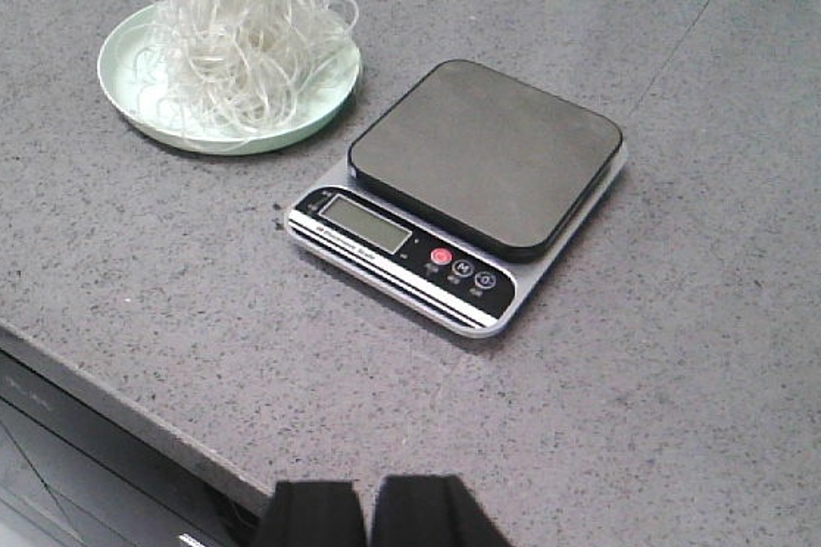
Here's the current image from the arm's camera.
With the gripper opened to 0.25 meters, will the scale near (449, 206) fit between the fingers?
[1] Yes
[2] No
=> 1
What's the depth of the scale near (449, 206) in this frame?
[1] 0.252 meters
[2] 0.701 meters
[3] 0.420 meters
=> 3
